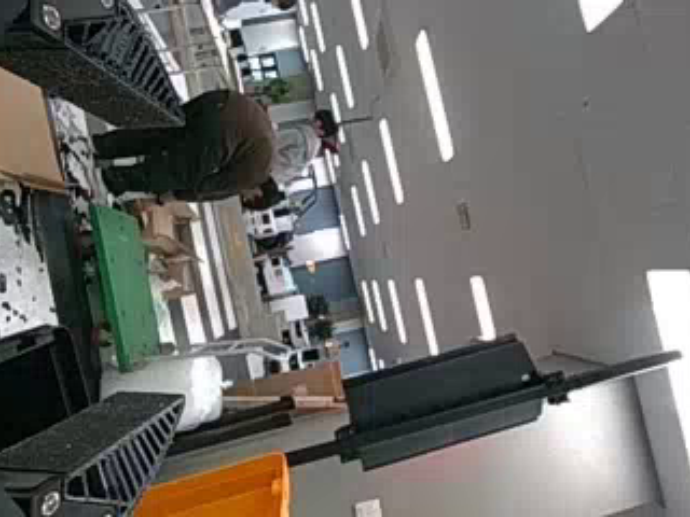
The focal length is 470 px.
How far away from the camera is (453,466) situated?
236.0 centimetres

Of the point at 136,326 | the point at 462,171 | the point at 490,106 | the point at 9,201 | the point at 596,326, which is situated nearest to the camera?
the point at 9,201

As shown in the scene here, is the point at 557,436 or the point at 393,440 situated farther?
the point at 557,436

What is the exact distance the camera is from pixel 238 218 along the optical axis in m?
7.74

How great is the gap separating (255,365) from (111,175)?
178.11 inches

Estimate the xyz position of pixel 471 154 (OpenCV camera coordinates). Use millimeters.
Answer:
(1096, -909, 4034)

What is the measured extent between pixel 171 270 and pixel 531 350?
9.513 ft

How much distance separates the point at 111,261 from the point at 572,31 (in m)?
2.63

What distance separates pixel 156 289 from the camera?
327.6 centimetres

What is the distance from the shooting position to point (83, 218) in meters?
2.59

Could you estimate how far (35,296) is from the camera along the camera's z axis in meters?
1.98

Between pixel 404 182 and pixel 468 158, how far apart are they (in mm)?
2396

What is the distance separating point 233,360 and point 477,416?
179.61 inches

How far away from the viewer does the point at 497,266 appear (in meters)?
3.95

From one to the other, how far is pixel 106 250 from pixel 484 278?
3165 millimetres

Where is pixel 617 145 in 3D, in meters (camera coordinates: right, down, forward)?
(1.322, -0.549, 2.220)

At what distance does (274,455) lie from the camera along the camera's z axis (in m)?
0.48

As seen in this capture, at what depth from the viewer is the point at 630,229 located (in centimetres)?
225.4

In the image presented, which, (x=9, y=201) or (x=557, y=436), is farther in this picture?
(x=557, y=436)

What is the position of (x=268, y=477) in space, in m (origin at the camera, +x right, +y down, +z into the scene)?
(-0.076, 0.218, 0.468)

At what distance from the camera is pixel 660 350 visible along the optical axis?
2.21 metres

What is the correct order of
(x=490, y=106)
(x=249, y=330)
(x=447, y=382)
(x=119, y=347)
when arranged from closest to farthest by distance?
(x=447, y=382), (x=119, y=347), (x=490, y=106), (x=249, y=330)

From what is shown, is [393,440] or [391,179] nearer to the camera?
[393,440]
